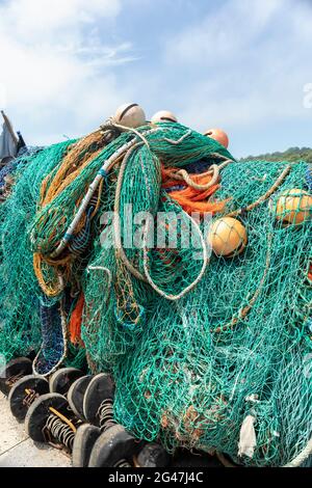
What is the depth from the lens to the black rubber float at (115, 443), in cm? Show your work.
Edge pixels: (93, 445), (137, 445)
Physical span parallel to the image plane ≈ 24.0 cm
Span in pixels = 137 - 93 = 44 px
Focal length ≈ 420 px
Distance from the camera = focal length * physical span / span in pixels = 420 * 24.0 / 44 = 229.1 cm
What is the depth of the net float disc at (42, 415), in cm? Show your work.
Edge pixels: (60, 394), (31, 439)
Physical span parallel to the image plane ≈ 36.4 cm
Span in pixels = sqrt((60 - 31)^2 + (439 - 394)^2) = 54 px
Distance from the camera = focal length * physical span / span in pixels = 420 * 36.4 / 54 = 283.1 cm
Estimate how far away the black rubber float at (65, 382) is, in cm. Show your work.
Edge pixels: (73, 367), (50, 392)
Physical span parallel to the image plane ≈ 25.1 cm
Span in pixels = sqrt((73 - 50)^2 + (392 - 367)^2) = 34 px
Distance from the camera = focal length * physical span / span in pixels = 420 * 25.1 / 34 = 310.1 cm
